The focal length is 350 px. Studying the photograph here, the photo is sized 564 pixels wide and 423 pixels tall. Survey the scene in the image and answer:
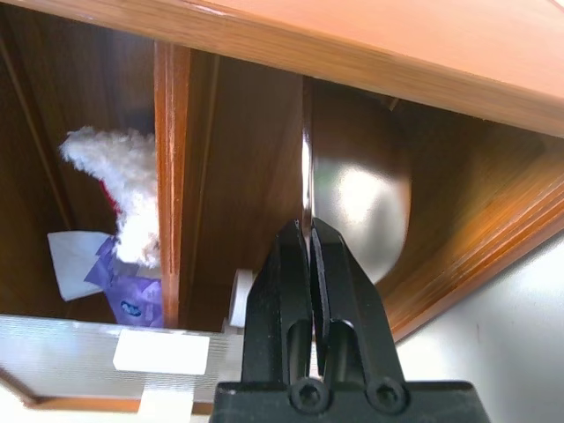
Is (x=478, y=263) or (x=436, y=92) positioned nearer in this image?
(x=436, y=92)

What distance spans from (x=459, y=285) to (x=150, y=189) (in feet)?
0.737

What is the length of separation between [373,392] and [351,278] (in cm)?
2.6

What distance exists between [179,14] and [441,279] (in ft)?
0.672

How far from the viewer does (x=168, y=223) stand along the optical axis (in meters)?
0.189

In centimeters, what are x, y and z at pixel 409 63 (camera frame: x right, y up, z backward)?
(3.5, 3.9, -9.3)

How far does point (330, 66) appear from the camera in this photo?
93 mm

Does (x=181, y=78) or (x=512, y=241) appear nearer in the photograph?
(x=181, y=78)

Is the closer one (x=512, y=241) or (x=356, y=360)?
(x=356, y=360)

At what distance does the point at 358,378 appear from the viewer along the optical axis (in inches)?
2.66

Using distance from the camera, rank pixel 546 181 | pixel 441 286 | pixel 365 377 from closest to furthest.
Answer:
pixel 365 377 < pixel 546 181 < pixel 441 286

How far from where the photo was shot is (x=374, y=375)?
6.5cm

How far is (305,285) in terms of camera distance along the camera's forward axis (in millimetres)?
79

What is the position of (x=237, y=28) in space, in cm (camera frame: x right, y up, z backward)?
(-1.0, 4.6, -8.7)

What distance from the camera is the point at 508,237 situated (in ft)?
0.566

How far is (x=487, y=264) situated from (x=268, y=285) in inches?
6.12

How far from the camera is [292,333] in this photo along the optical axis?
0.232 ft

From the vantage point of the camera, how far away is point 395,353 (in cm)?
6.8

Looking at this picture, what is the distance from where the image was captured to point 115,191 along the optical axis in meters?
0.279

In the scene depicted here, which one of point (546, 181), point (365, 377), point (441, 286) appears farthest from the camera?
point (441, 286)

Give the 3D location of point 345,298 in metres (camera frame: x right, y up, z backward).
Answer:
(0.015, -0.019, -0.076)

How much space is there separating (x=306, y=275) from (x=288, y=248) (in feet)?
0.035
